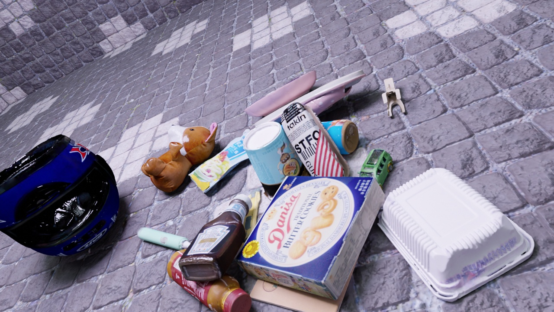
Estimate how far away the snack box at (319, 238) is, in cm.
60.6
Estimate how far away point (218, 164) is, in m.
0.88
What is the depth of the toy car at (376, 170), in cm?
66.6
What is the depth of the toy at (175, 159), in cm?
95.2
